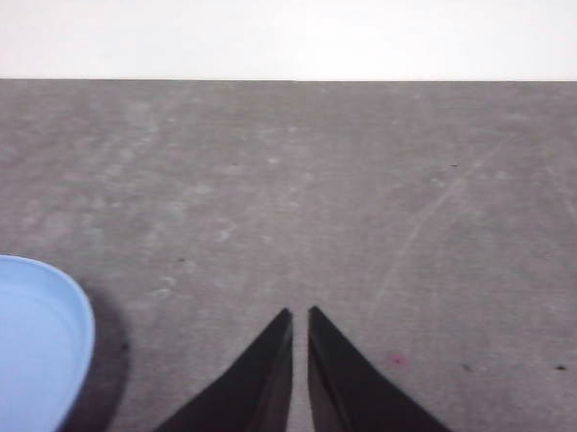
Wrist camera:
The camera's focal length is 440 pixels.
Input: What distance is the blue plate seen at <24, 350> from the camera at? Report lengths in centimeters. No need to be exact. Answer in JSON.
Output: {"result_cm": 26}
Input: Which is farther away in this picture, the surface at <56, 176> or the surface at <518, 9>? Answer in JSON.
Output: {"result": "surface at <518, 9>"}
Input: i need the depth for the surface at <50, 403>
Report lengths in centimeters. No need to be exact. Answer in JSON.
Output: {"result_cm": 22}
